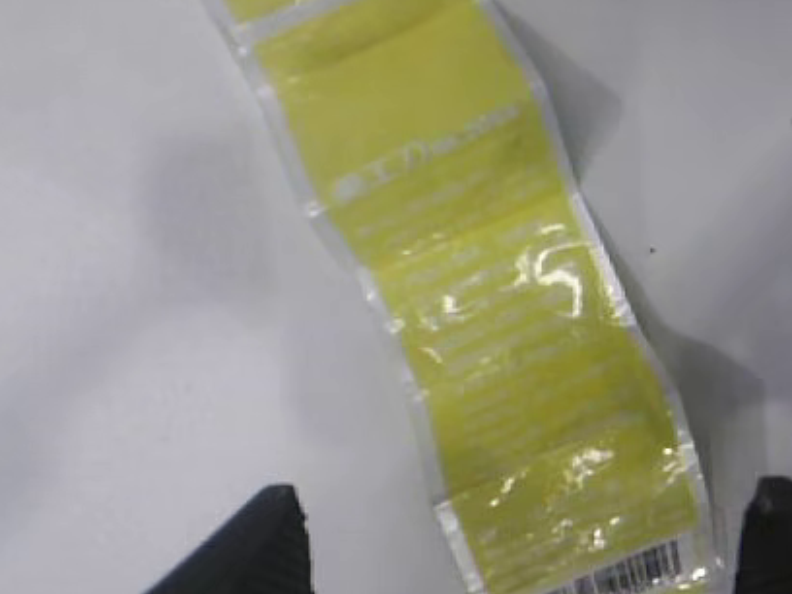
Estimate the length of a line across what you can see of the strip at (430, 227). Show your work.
True span ≈ 3.7 cm
Edges: (352, 265), (565, 163)
Span in the image = √((565 − 352)² + (265 − 163)²) = 236 px
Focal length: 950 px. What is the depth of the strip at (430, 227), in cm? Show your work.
Distance = focal length × true span ÷ span in the image = 950 × 3.7 ÷ 236 = 14.9 cm
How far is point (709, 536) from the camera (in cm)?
15.6
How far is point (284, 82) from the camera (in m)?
0.14
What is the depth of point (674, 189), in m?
0.15
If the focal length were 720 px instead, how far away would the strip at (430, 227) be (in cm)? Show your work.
Distance = focal length × true span ÷ span in the image = 720 × 3.7 ÷ 236 = 11.3 cm
